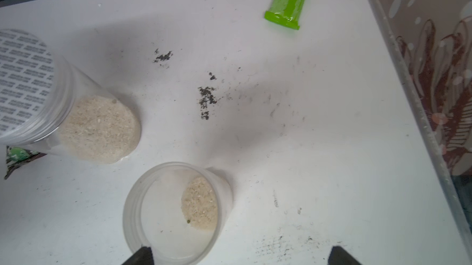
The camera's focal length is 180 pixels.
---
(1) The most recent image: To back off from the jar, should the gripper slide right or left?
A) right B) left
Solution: A
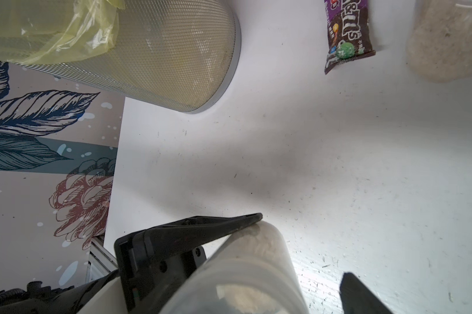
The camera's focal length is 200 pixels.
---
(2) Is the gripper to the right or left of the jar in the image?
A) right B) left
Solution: B
